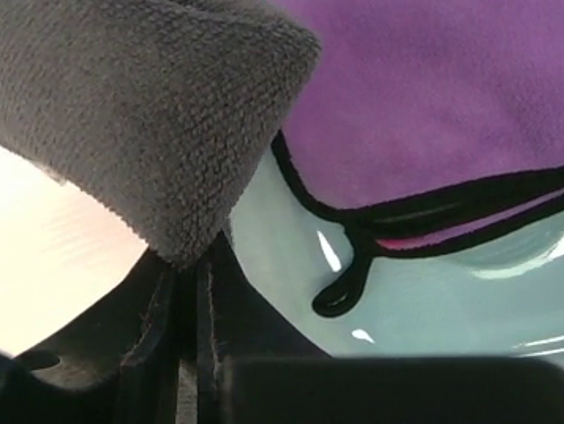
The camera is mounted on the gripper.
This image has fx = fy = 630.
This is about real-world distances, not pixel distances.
Kindly provide the distance between the point at (542, 315) and the point at (226, 279).
=> Roughly 0.278 meters.
distance the point at (500, 132) and the point at (424, 279)
=> I get 0.093 meters.
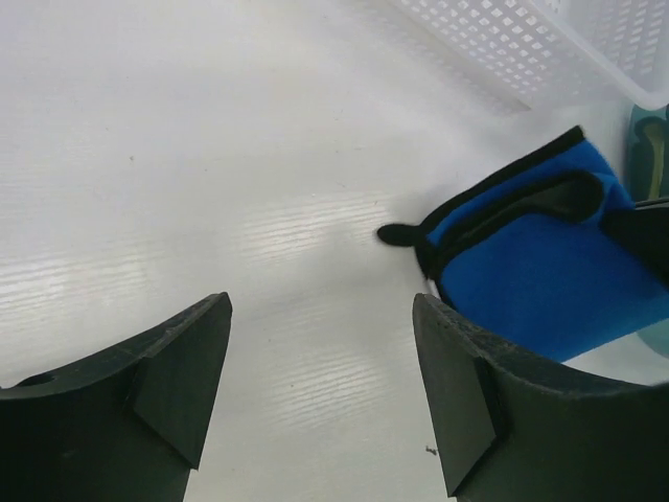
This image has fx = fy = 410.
Kindly provide the distance between the point at (511, 336) and the point at (451, 115).
=> Roughly 0.195 meters.
distance the point at (585, 271) and the point at (555, 211)
=> I get 0.044 meters.
